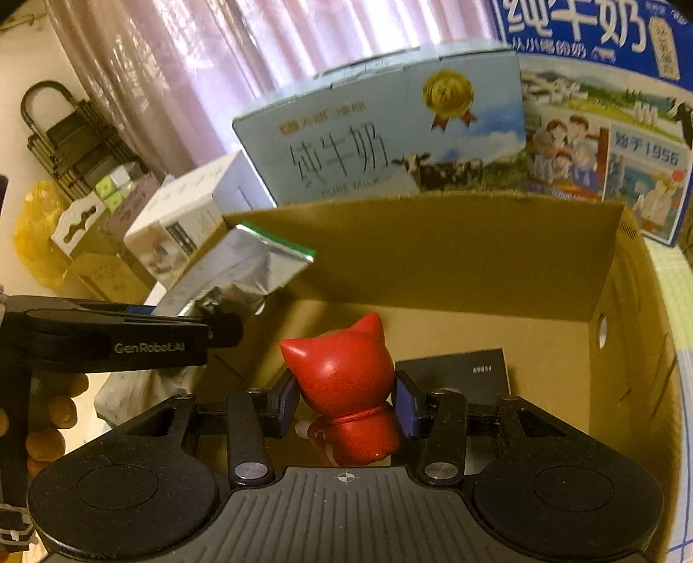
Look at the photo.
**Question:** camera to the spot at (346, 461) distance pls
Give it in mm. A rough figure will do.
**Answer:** 113

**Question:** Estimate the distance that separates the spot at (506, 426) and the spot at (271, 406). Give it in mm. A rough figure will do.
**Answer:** 69

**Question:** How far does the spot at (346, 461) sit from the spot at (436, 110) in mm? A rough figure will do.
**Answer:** 271

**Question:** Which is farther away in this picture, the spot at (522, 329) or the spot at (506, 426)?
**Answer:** spot at (522, 329)

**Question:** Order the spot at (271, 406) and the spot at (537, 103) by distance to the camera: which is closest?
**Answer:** spot at (271, 406)

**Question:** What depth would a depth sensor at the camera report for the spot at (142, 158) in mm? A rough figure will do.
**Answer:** 1382

